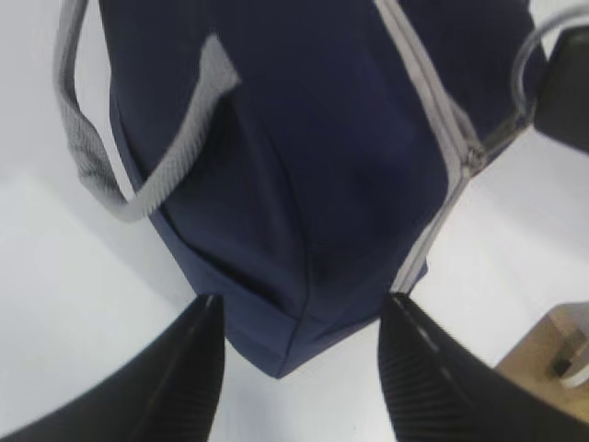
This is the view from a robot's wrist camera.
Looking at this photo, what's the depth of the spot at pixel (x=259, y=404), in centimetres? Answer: Around 33.5 cm.
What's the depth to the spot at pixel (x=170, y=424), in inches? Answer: Around 2.9 in.
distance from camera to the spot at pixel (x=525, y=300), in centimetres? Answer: Around 41.6 cm.
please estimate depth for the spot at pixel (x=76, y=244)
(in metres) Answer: Around 0.332 m.
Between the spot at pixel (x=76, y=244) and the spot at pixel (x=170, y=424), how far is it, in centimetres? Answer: Around 29.3 cm.
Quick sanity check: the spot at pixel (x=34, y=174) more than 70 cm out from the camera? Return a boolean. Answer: False
